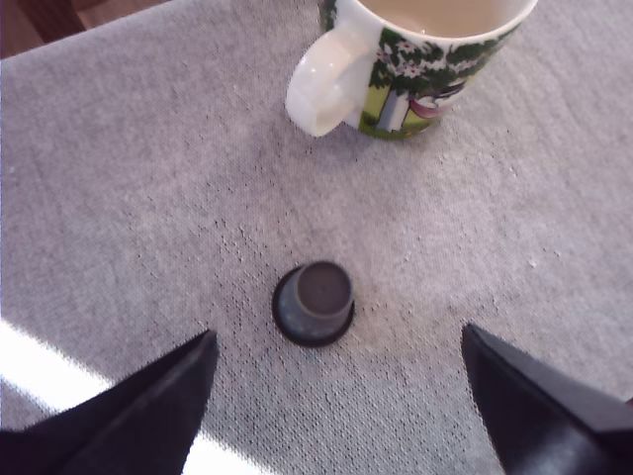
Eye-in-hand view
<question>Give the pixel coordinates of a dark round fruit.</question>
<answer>I don't see a dark round fruit.</answer>
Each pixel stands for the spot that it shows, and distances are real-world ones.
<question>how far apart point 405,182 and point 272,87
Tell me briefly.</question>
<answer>Straight line: 8.3 cm.</answer>
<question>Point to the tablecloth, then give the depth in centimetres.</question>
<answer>149,178, 21.0 cm</answer>
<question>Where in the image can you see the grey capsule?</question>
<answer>315,302</answer>
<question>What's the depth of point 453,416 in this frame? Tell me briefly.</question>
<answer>That's 19.8 cm.</answer>
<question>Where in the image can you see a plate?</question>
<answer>There isn't a plate in this view.</answer>
